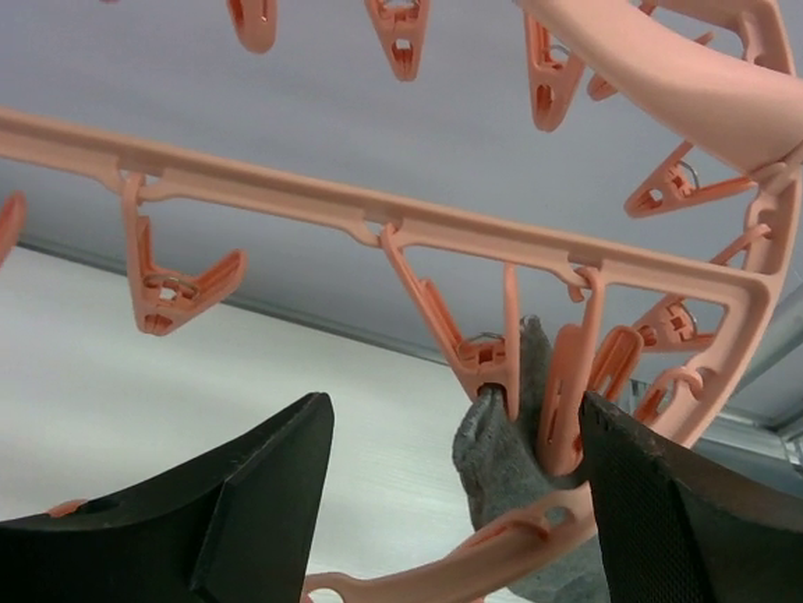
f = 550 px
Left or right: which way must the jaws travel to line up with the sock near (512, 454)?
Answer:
right
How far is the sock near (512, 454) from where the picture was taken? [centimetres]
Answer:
16.9
